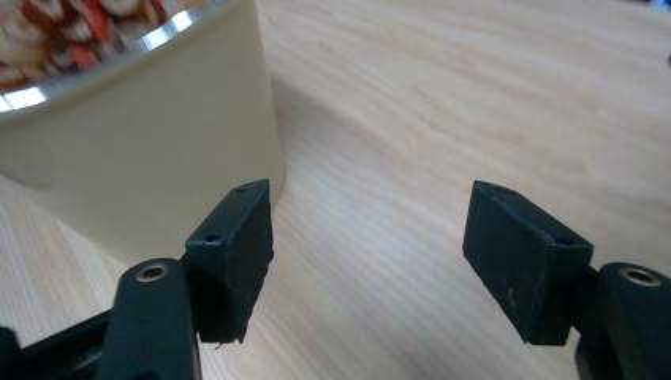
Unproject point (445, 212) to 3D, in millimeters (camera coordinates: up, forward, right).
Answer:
(-14, 211, 68)

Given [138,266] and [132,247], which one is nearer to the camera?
[138,266]

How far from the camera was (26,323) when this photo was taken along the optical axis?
7.53 inches

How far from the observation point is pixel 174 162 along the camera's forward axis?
5.78 inches

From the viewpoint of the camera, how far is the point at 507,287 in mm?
82

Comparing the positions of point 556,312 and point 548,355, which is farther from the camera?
point 548,355

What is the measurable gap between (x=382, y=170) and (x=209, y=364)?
0.154 m

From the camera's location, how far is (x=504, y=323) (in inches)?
6.64

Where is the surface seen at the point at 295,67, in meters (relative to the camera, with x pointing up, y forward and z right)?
(0.117, 0.328, -0.038)

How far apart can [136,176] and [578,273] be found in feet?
0.494

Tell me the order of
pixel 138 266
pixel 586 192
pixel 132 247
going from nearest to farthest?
pixel 138 266
pixel 132 247
pixel 586 192

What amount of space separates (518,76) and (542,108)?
0.043m

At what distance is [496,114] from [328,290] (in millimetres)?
185

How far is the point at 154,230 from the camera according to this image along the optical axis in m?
0.167

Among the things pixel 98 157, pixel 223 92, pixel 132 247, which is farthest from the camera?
pixel 132 247

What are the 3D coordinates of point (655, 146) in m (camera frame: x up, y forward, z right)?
(0.029, 0.229, 0.215)

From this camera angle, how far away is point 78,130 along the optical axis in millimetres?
115

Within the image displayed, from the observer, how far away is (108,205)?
145 millimetres

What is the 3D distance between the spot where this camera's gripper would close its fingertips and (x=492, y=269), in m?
0.042

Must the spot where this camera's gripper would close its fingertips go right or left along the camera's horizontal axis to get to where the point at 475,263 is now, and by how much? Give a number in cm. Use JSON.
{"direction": "right", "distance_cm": 3.1}

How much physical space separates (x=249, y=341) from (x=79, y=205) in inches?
3.93

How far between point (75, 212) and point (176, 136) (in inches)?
2.22

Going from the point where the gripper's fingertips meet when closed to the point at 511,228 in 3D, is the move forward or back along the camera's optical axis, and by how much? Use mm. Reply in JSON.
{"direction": "back", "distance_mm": 32}

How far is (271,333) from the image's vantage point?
0.578 ft

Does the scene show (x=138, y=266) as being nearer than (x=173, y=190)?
Yes

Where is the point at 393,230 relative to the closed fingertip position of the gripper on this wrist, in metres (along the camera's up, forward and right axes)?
(-0.018, 0.095, 0.026)

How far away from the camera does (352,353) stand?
167mm
